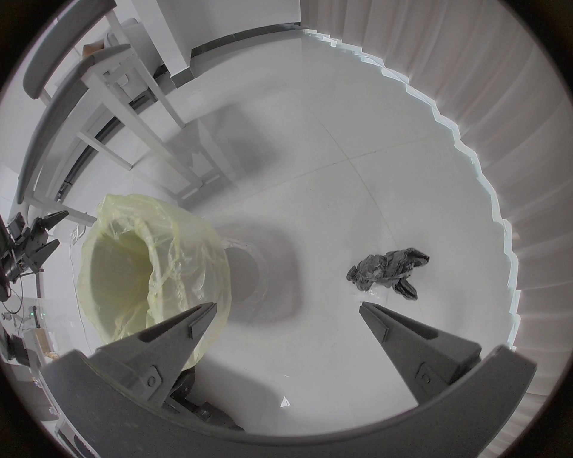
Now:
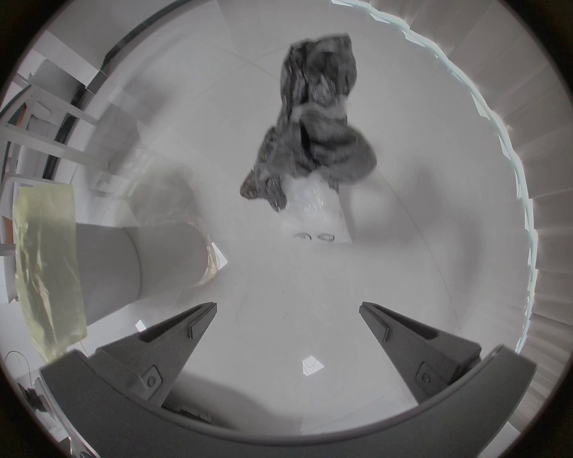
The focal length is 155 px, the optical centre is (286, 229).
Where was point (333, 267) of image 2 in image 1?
hidden
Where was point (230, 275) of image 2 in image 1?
[310, 312]
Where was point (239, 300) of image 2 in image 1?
[310, 329]
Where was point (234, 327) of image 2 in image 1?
[297, 346]
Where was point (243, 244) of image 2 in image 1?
[325, 296]
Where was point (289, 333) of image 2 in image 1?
[332, 356]
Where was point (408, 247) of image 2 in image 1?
[412, 317]
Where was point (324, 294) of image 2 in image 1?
[361, 335]
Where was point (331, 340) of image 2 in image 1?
[355, 365]
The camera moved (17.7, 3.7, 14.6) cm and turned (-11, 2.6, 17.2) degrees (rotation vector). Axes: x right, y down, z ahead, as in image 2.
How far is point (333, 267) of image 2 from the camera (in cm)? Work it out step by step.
Same point in image 1: hidden, so can't triangulate
Depth by eye ~ 22.2 cm
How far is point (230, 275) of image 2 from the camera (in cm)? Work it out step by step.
Same point in image 1: (310, 312)
Lens distortion: too large to triangulate
Depth by eye ~ 23.2 cm
